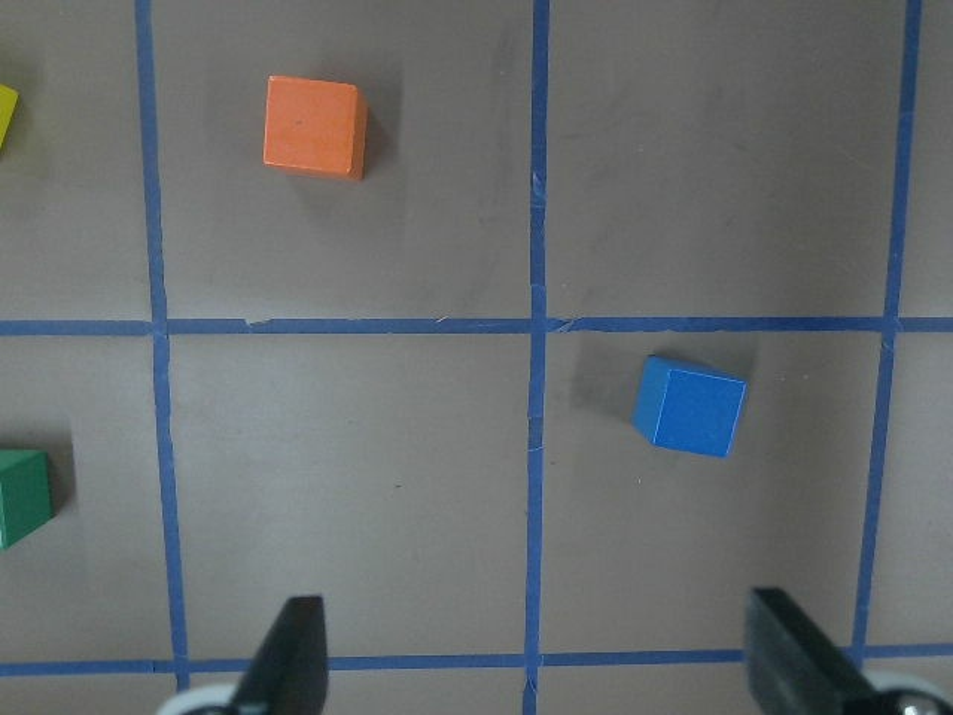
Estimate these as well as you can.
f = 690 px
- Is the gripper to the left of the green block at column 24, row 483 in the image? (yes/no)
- no
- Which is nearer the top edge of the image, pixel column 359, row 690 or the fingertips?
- The fingertips are closer to the top edge than pixel column 359, row 690.
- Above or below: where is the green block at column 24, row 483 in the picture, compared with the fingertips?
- The green block at column 24, row 483 appears above the fingertips in the picture.
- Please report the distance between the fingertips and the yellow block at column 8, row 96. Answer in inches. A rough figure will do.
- Approximately 17in.
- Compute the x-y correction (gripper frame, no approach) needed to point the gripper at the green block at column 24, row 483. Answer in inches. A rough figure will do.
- Shift 12in to the left and 2in down.
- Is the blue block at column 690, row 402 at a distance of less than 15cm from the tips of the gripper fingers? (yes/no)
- no
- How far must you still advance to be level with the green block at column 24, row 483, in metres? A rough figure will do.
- 0.27m more.
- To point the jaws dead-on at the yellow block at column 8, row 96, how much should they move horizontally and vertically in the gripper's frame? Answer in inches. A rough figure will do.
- Shift 12in to the left and 7in up.
